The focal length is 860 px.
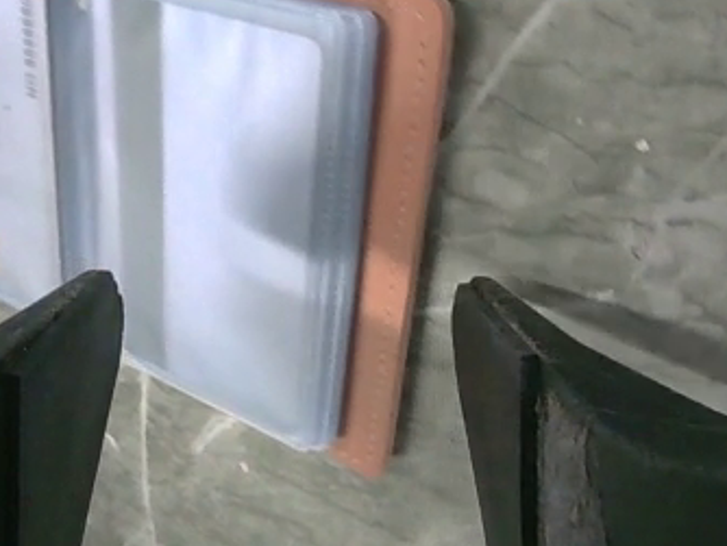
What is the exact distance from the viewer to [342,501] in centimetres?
20.6

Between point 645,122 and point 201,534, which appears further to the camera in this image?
point 201,534

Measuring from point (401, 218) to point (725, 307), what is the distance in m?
0.057

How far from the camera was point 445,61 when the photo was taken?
143 mm

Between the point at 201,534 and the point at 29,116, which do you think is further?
the point at 201,534

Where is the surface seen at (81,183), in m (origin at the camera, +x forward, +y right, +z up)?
(0.188, -0.063, 0.020)

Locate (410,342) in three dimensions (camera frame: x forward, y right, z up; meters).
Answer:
(0.177, 0.009, -0.014)

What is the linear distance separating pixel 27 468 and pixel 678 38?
109mm

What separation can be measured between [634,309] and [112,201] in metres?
0.110

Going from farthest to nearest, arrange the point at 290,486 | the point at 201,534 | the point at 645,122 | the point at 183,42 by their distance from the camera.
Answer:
1. the point at 201,534
2. the point at 290,486
3. the point at 183,42
4. the point at 645,122

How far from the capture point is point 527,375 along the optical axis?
3.99 inches

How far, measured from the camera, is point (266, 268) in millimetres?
174

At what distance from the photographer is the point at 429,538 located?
197 millimetres

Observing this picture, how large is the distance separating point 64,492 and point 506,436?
6.1 centimetres

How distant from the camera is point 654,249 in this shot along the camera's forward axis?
5.67 inches

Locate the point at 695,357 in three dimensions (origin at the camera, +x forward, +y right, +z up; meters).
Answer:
(0.149, 0.056, -0.014)

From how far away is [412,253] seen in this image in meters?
0.163

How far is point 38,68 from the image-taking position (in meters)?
0.180

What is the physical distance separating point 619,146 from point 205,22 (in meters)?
0.077

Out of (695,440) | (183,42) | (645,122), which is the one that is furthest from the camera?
(183,42)

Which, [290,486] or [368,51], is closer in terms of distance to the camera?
[368,51]

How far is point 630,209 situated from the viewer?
143 millimetres

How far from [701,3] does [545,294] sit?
5.7 centimetres
